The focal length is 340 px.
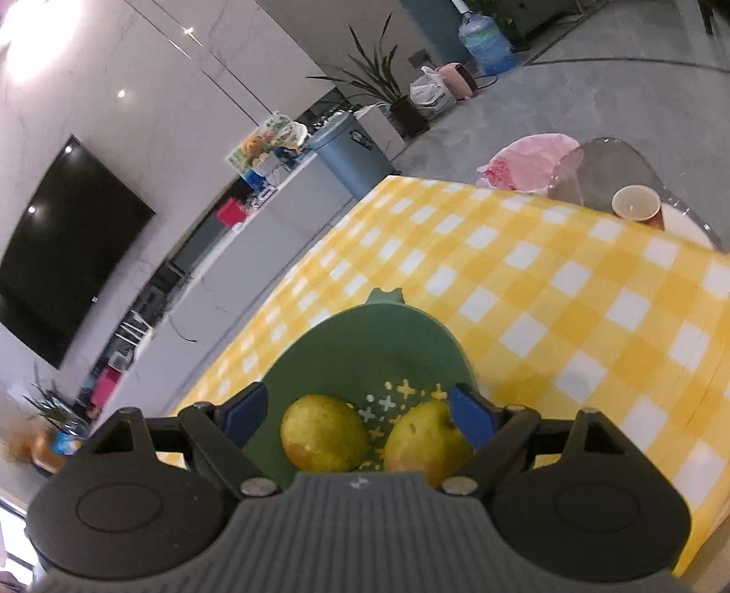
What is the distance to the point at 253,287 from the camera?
1.640m

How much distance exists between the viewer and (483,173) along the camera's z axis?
0.677 meters

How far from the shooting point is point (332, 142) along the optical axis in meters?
1.318

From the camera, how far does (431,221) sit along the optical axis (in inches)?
15.24

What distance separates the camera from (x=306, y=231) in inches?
64.46

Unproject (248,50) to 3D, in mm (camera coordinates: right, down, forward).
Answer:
(-585, -1356, 1354)

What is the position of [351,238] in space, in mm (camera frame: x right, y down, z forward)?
(-13, -99, 491)

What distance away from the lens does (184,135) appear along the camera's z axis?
4.645 ft

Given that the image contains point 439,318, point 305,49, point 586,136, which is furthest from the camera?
point 305,49

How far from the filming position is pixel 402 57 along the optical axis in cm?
167.7

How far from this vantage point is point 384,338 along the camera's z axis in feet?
0.798

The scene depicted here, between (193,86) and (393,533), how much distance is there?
6.326 feet

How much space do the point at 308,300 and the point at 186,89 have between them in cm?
161.4

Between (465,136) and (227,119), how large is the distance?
1.187m

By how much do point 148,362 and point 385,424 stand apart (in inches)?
67.32

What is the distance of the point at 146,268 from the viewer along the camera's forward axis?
1.599 metres

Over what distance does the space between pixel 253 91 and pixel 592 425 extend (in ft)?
6.314

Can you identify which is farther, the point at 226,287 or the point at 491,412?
the point at 226,287

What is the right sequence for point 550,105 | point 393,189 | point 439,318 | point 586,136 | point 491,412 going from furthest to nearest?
point 550,105
point 586,136
point 393,189
point 439,318
point 491,412

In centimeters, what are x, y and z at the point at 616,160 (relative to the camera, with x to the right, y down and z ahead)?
(40.9, -23.3, 39.1)

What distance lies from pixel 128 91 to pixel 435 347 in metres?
1.918

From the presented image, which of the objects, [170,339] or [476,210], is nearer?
[476,210]
